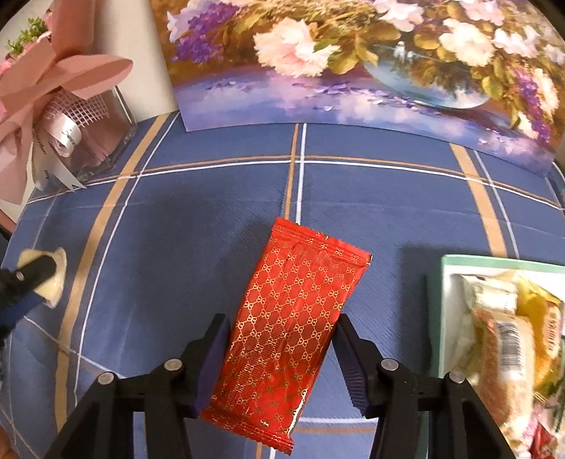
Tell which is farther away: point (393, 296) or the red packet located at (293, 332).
Point (393, 296) is deeper.
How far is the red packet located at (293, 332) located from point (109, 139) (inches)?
I get 14.6 in.
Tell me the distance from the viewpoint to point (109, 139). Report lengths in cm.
Estimated at 27.5 cm.
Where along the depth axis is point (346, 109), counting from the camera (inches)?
I'd estimate 9.8 in.
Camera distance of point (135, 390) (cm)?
It's about 5.5 cm away.
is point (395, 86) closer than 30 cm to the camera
yep
